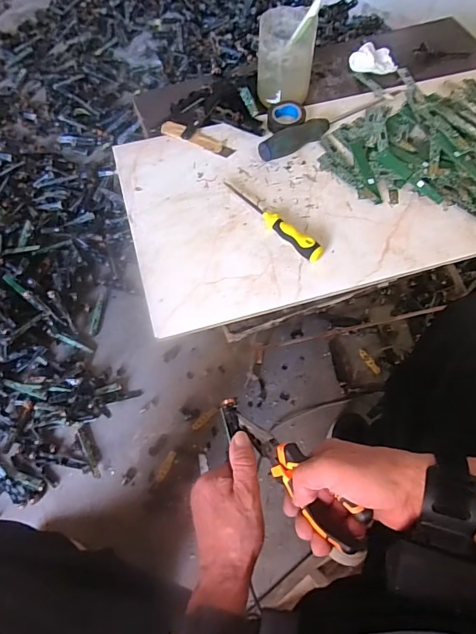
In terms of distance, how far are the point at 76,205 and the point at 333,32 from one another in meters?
0.900

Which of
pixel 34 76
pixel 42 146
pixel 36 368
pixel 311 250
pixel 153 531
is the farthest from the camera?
pixel 34 76

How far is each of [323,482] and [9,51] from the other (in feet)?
4.934

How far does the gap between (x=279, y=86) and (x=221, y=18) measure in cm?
91.5

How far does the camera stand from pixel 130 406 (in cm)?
84.5

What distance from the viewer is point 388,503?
0.297 m

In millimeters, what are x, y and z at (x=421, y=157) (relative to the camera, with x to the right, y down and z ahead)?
(227, -196, 520)

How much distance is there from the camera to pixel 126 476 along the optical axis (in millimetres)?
789

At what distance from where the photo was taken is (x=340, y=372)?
2.873 feet

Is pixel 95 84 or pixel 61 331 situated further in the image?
pixel 95 84

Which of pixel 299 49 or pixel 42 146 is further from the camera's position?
pixel 42 146

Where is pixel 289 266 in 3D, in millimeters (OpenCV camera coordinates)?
(59, -57, 478)

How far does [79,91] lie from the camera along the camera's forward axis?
3.857 feet

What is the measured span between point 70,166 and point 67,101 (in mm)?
231

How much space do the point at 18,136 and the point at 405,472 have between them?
1.245 meters

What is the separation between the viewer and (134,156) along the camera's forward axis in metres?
0.545

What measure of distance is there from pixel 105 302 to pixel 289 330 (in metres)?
0.413

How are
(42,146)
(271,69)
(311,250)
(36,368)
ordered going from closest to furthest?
(311,250)
(271,69)
(36,368)
(42,146)

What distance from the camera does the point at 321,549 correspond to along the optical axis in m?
0.343

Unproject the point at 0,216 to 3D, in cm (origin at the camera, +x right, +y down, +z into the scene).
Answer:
(-55.0, -23.3, 97.8)

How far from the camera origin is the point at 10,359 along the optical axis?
2.735 feet

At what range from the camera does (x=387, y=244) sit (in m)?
0.493
